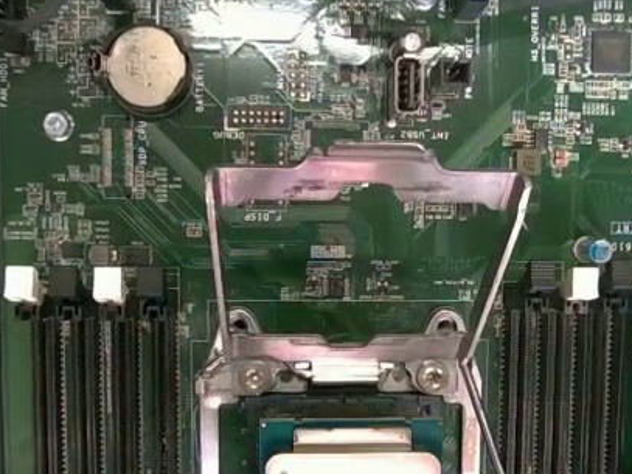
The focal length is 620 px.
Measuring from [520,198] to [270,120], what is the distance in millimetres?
74

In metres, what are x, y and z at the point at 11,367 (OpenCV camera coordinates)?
(-0.080, 0.034, 0.160)

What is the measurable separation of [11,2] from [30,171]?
4.1 cm

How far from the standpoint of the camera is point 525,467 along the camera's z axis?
0.166 metres

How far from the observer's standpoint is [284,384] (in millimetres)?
160

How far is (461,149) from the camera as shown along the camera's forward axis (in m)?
0.167

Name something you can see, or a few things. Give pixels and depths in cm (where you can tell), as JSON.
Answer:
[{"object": "socket", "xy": [238, 443], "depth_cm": 16.2}, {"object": "load plate", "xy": [365, 193]}, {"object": "thin lever", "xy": [497, 473], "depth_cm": 16.6}]

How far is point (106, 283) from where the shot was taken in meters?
0.145

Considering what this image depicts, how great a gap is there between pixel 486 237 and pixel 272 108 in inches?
2.65

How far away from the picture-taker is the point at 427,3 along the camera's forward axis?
166 mm

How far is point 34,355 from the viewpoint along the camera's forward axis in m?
0.159

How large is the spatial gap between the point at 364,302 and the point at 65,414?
0.278 ft

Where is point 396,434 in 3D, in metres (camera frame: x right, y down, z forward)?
(0.019, 0.048, 0.146)

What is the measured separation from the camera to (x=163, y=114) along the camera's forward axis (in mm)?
163

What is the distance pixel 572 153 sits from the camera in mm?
169
